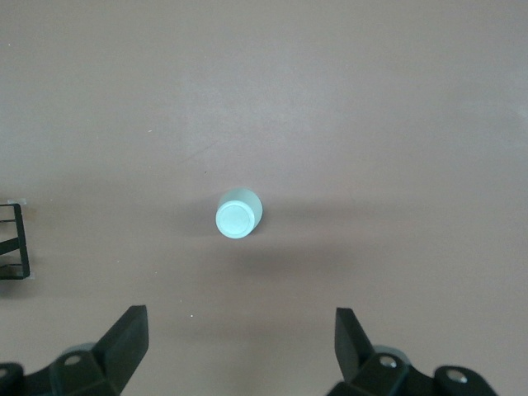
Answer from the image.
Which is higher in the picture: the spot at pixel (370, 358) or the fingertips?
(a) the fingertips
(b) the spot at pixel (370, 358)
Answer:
a
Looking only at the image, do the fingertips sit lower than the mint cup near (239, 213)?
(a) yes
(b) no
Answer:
a
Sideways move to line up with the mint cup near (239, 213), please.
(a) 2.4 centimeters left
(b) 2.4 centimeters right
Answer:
a
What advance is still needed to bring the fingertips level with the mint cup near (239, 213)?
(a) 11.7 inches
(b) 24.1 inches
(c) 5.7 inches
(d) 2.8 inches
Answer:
a
